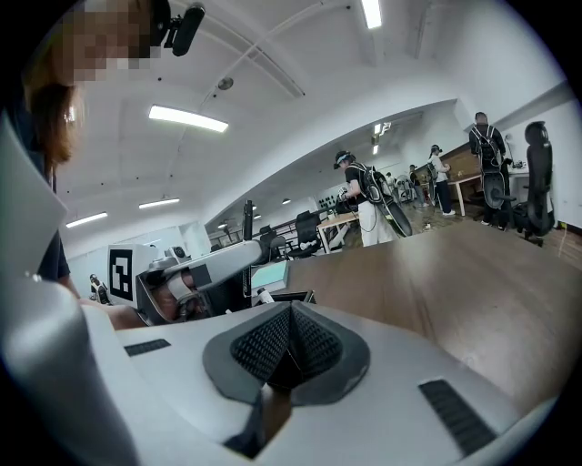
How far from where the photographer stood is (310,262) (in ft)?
2.21

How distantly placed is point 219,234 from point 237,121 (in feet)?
15.50

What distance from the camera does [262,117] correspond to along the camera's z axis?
2647mm

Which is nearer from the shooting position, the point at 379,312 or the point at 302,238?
the point at 379,312

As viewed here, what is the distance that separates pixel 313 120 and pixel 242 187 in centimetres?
238.3

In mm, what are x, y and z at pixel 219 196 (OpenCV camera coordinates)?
(-2356, -1193, 4131)

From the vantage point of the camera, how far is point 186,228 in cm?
455.9

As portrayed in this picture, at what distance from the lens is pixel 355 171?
54.81 inches

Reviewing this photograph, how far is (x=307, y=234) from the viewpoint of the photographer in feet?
8.33

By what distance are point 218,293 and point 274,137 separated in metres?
3.37

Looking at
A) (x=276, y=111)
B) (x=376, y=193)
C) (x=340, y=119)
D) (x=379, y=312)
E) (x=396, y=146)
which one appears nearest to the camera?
(x=379, y=312)

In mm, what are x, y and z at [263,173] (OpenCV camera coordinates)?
(-668, -1401, 3071)

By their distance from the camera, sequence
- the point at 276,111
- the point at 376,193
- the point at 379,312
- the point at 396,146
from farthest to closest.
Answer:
the point at 396,146
the point at 276,111
the point at 376,193
the point at 379,312

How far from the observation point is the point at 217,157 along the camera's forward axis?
350.0cm

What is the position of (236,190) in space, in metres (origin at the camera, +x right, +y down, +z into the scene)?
(-1.552, -1.190, 3.668)

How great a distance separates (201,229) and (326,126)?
548.9cm

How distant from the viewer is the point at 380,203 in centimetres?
125.9

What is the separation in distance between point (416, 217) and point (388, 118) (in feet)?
8.07

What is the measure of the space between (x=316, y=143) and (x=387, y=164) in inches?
172.25

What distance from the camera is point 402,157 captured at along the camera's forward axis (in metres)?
4.26

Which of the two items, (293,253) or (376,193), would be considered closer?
(376,193)

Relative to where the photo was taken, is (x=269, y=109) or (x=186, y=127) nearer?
(x=186, y=127)

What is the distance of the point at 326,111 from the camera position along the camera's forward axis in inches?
80.76
